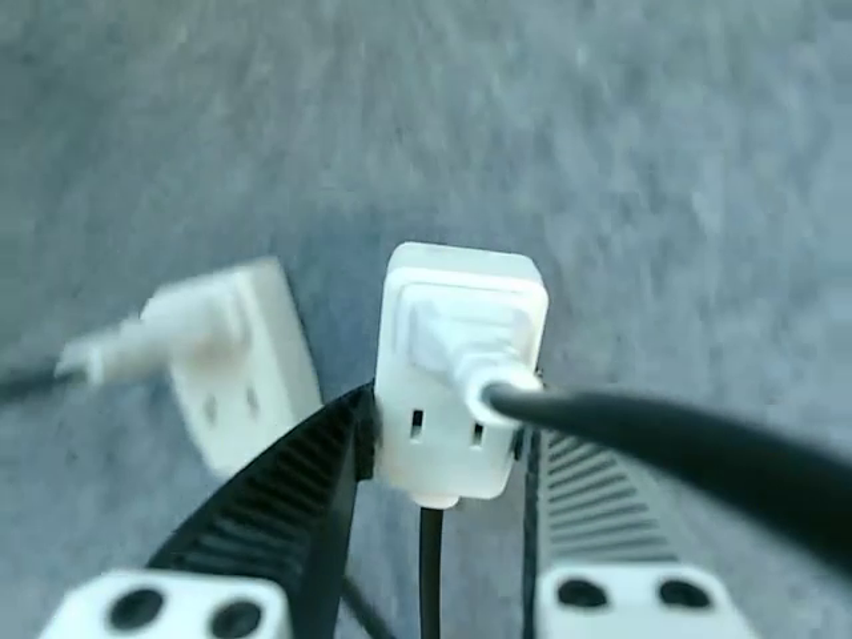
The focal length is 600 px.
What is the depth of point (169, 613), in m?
0.07
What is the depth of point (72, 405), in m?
0.21
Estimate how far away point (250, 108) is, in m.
0.18
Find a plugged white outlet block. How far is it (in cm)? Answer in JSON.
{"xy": [454, 300], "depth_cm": 11.2}
